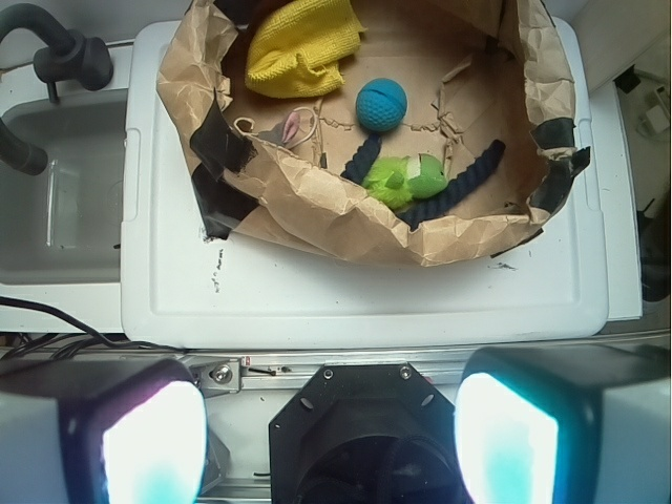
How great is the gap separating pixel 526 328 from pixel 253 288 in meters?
0.23

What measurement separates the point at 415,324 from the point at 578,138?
21.7cm

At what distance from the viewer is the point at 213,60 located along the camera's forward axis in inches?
8.63

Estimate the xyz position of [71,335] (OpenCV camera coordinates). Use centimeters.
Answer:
(-21.8, 6.9, 29.2)

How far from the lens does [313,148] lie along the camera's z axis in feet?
0.97

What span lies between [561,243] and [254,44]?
0.30m

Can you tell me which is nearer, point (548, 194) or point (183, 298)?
point (548, 194)

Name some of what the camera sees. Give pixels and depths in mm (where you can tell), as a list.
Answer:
- green plush toy (404, 182): 263 mm
- white lid (347, 305): 285 mm
- dark navy rope (462, 184)
- crumpled brown paper nest (316, 210)
- grey plush rabbit (281, 130): 285 mm
- yellow cloth (299, 47): 279 mm

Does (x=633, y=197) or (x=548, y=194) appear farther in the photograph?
(x=633, y=197)

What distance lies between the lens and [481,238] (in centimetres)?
20.0

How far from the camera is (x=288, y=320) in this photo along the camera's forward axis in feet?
0.93

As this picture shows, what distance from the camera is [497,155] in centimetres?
28.2

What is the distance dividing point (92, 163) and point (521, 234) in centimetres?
35.3

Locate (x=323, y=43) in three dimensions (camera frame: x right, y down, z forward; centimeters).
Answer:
(0.4, -17.5, 27.7)

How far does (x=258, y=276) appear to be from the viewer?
0.29 meters

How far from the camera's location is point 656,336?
277 millimetres

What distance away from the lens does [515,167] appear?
282 millimetres
